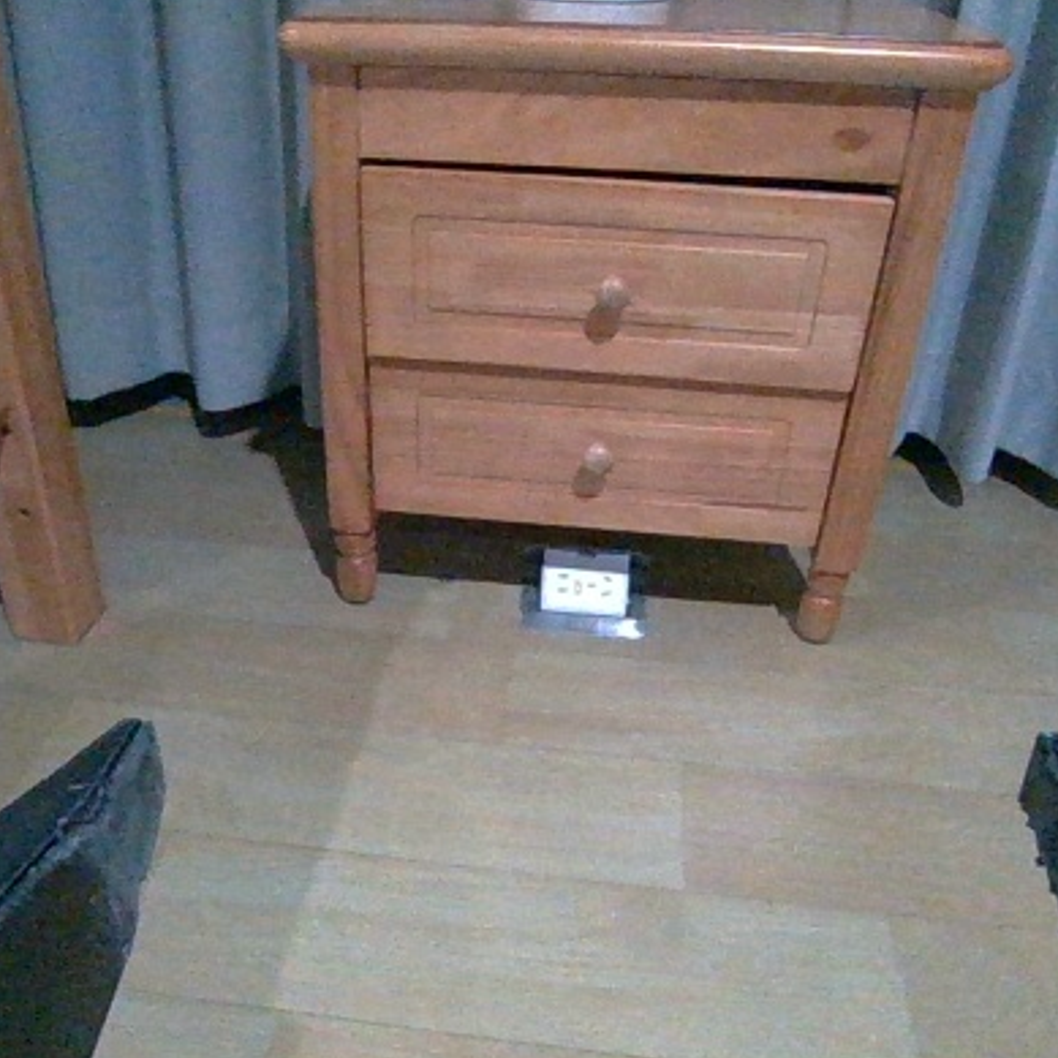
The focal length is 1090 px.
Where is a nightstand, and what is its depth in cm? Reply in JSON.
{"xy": [629, 237], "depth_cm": 78.7}
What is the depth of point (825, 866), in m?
0.749
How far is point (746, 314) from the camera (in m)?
0.799
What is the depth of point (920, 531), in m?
1.141
